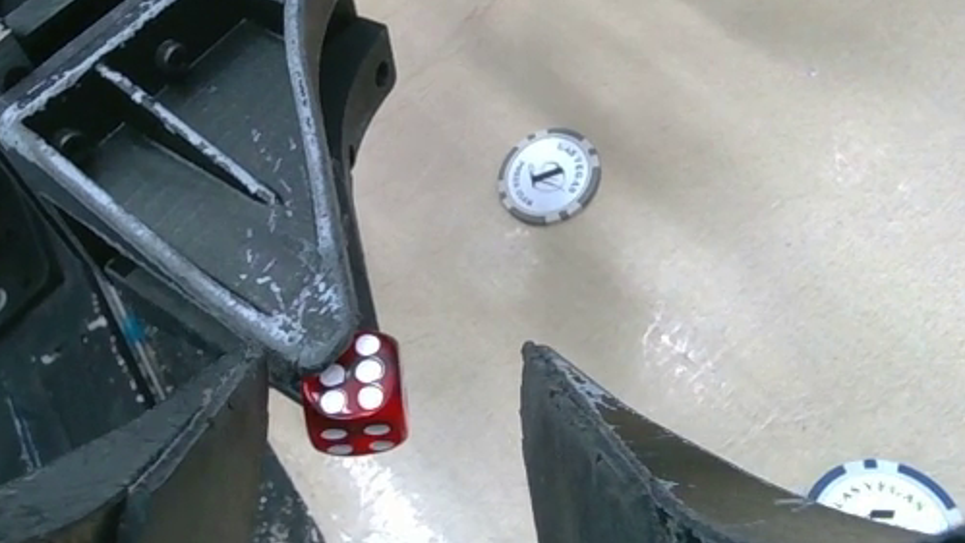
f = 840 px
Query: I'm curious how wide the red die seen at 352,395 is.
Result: 1.7 centimeters.
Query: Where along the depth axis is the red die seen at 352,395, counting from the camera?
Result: 14.4 centimeters.
